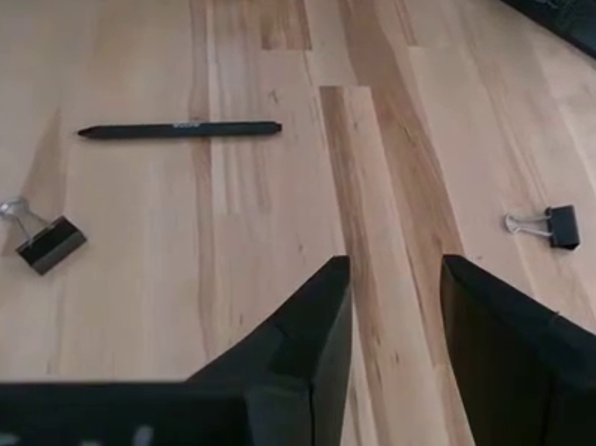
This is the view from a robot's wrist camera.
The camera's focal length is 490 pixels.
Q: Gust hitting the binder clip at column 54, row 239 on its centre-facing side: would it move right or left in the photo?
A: left
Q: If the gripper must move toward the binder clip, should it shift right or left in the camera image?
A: left
